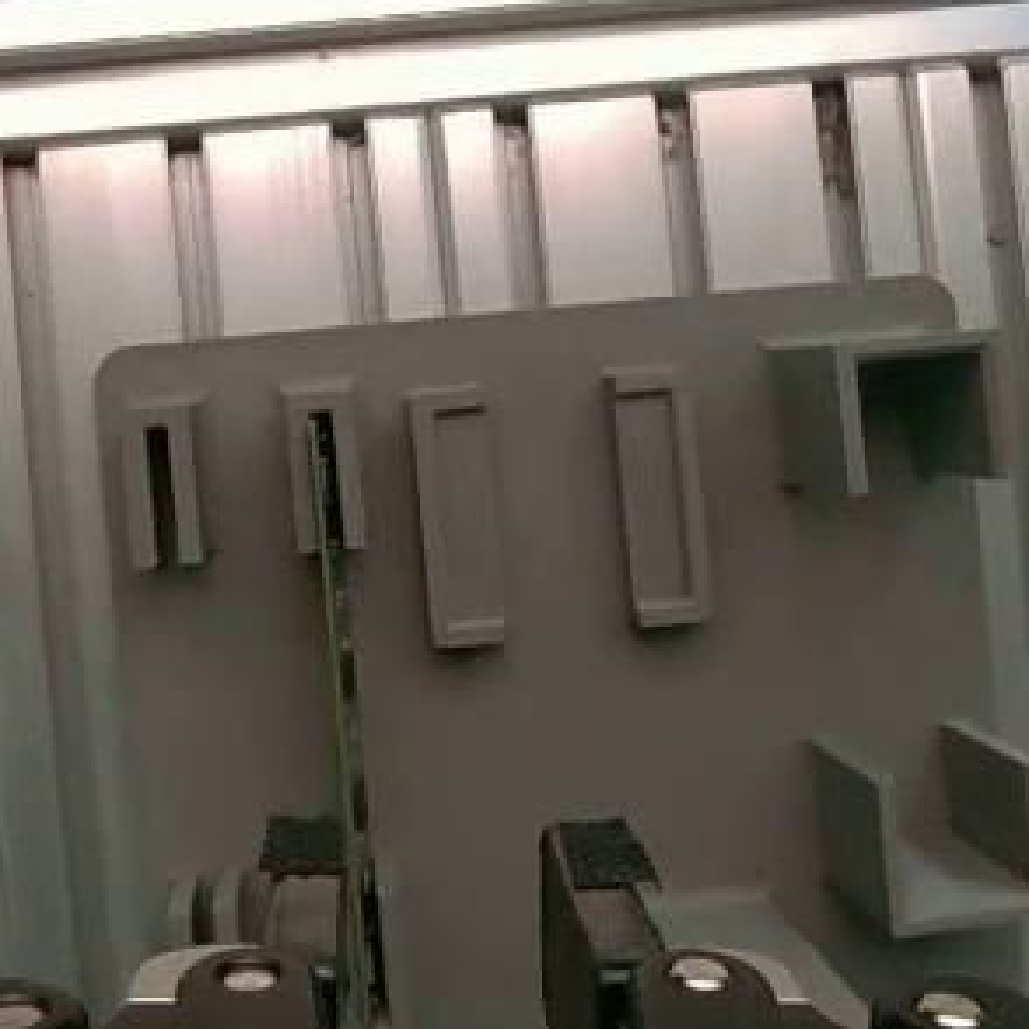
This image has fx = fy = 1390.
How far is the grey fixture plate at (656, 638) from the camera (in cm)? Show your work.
Physical span: about 20.5 cm
Opposite edges: (133, 772), (990, 694)
Span in the image = sqrt((990 - 133)^2 + (772 - 694)^2) = 861 px
Distance = focal length * physical span / span in the image = 1390 * 20.5 / 861 = 33.1 cm
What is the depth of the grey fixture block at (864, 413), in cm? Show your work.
Physical span: about 4.7 cm
Opposite edges: (778, 421), (994, 403)
Span in the image = sqrt((994 - 778)^2 + (421 - 403)^2) = 217 px
Distance = focal length * physical span / span in the image = 1390 * 4.7 / 217 = 30.1 cm
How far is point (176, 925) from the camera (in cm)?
31.2
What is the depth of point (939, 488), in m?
0.333
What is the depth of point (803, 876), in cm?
32.7
